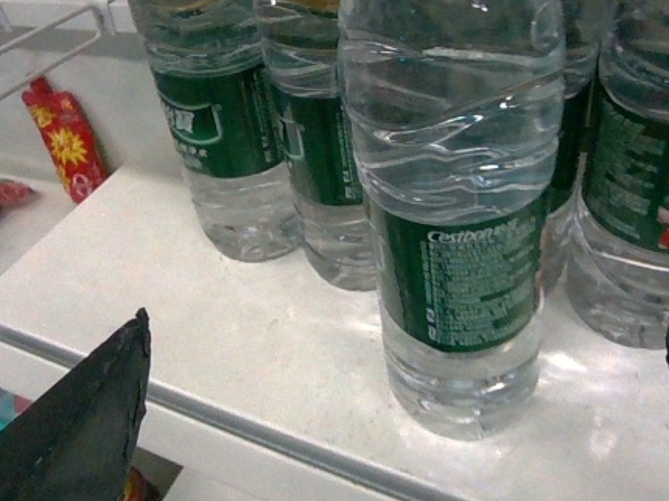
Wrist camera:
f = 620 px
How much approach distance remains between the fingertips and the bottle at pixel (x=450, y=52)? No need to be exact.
Still 7 centimeters.
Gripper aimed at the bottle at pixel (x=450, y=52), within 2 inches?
Yes.
